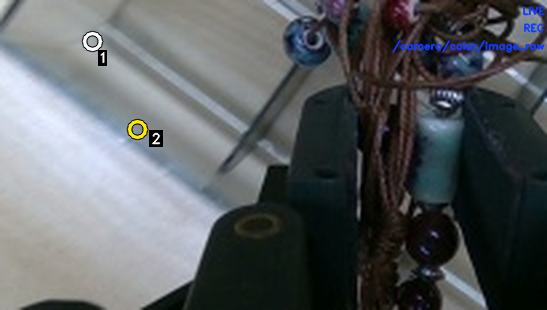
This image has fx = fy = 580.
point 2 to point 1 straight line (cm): 3.1
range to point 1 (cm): 19.2
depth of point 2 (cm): 19.3
